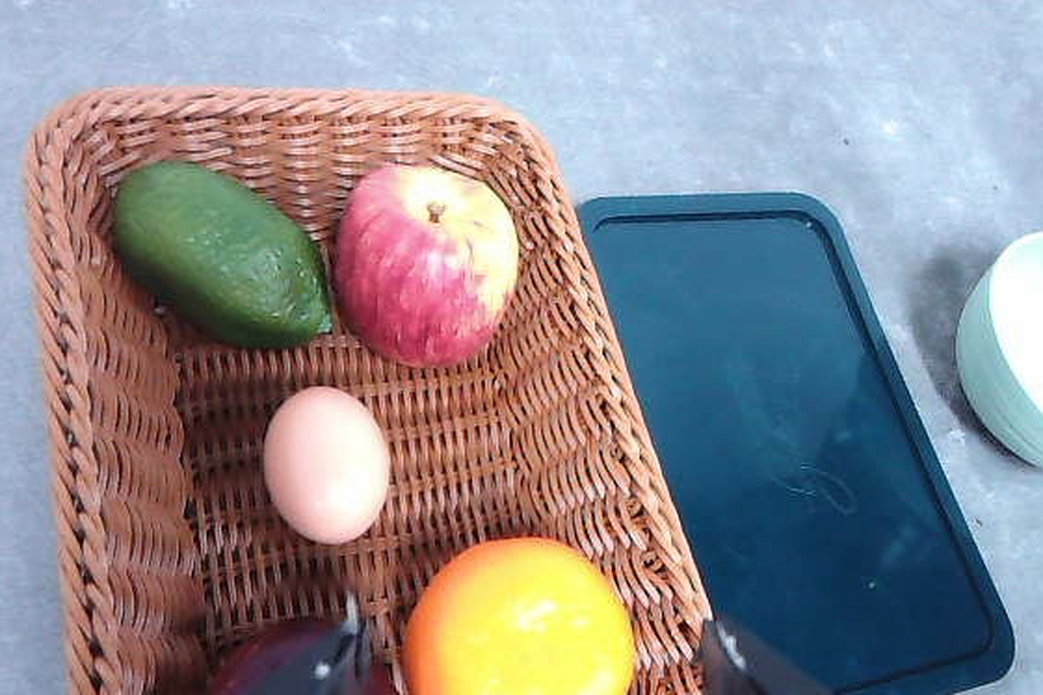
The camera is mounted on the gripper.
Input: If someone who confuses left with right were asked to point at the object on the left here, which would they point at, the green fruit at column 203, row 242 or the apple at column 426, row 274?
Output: the apple
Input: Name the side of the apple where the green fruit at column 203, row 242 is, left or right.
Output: left
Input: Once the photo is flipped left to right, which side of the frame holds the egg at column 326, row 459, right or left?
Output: right
